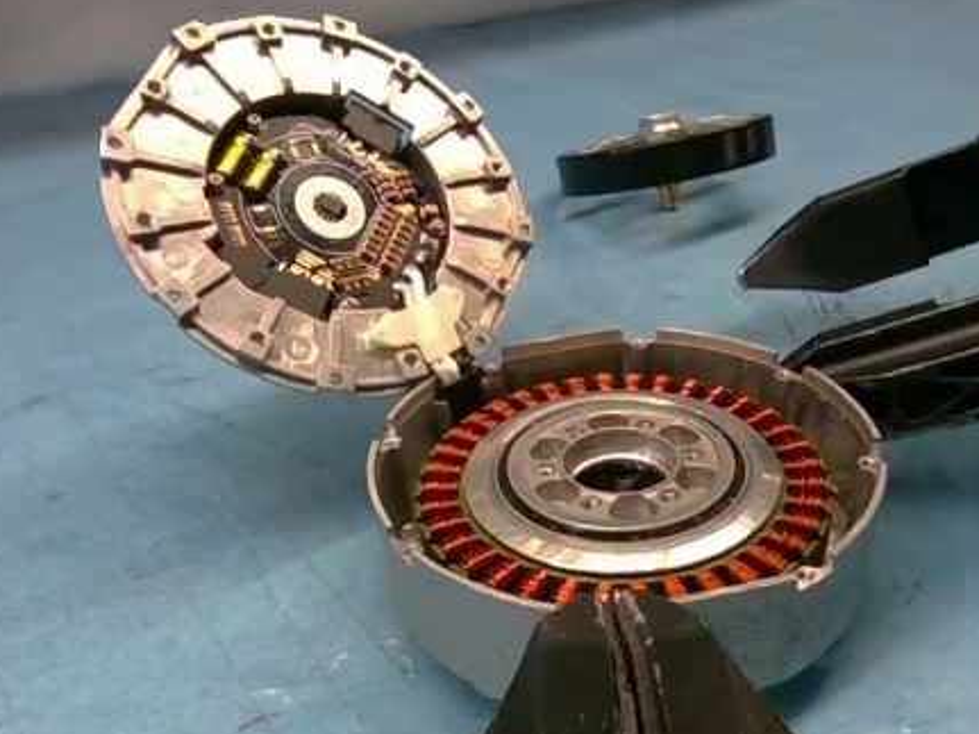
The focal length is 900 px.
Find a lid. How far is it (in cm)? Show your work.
Pixel: (314, 201)
Opposite edges: (136, 85), (495, 329)
Size in pixels = √((495 − 136)² + (329 − 85)²) = 434 px
Physical size ≈ 8.9 cm
Depth = focal length × physical size ÷ size in pixels = 900 × 8.9 ÷ 434 = 18.5 cm
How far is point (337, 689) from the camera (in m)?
0.171
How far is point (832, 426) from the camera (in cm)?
18.0
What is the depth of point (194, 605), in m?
0.189
